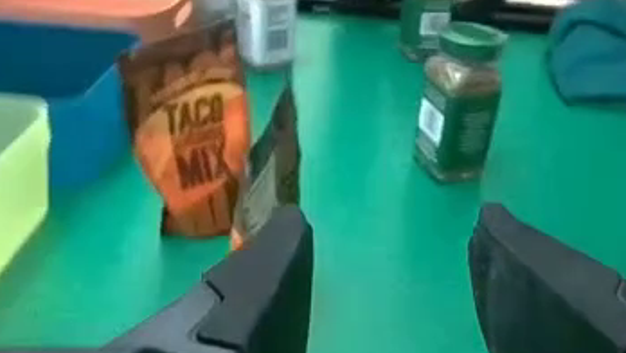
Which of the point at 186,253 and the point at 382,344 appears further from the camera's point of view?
the point at 186,253

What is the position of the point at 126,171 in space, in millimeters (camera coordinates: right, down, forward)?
(-125, -4, 397)

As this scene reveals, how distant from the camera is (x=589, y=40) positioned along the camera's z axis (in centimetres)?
59.3

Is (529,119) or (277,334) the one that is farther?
(529,119)

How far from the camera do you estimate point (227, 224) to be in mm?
357

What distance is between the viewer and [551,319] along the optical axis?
0.240 feet

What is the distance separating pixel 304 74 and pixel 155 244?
0.840 feet

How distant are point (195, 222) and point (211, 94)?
0.259ft

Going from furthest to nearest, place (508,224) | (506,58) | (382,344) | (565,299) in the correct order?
(506,58) > (382,344) > (508,224) > (565,299)

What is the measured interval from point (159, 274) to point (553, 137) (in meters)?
0.338

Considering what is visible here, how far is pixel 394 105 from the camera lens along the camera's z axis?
507 millimetres

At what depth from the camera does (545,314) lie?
7.4cm

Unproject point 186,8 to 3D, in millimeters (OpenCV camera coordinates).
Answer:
(-106, -141, 481)

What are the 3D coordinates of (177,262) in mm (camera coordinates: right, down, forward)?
(-75, 47, 331)

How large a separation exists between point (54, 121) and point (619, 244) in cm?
36.4

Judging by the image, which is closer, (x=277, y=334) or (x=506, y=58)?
(x=277, y=334)

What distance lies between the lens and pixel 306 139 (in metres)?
0.450

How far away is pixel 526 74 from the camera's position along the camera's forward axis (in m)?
0.588

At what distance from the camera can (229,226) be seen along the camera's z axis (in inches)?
14.09

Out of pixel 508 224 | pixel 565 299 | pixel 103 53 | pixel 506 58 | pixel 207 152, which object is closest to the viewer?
pixel 565 299

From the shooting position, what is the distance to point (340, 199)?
1.281 ft

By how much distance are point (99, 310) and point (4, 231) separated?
67mm
